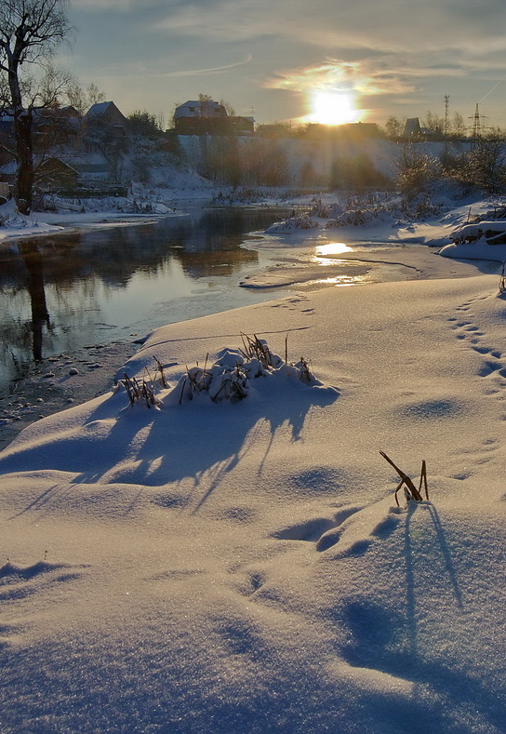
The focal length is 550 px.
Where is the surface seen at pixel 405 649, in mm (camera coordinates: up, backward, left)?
(-898, -1804, -487)

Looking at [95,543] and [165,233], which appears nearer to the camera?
[95,543]

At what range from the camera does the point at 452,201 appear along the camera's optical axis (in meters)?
28.7

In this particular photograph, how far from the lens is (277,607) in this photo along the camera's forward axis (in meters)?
2.07

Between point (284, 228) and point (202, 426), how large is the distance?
1921cm

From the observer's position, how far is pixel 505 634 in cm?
181

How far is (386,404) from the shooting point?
14.1 ft

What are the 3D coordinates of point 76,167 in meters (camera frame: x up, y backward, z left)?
(21.71, -59.28, 19.14)

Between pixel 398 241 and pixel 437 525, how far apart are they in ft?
57.6

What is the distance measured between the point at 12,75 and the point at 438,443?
3119 cm

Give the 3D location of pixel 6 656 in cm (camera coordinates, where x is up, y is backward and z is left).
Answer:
(-100, -202, 86)

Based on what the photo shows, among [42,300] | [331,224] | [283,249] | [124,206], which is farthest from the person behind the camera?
[124,206]

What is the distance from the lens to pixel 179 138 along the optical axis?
75.7 meters

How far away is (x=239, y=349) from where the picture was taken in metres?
5.40

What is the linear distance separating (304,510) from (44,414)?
11.1ft

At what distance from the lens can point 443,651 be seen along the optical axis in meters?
1.78

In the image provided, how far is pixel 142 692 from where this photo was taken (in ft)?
5.82

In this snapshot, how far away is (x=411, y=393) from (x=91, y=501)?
2558 mm

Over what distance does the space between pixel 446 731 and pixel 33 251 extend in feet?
62.8

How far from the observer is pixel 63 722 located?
173 cm

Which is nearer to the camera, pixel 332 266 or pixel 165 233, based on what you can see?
pixel 332 266

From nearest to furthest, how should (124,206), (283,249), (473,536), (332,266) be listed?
1. (473,536)
2. (332,266)
3. (283,249)
4. (124,206)
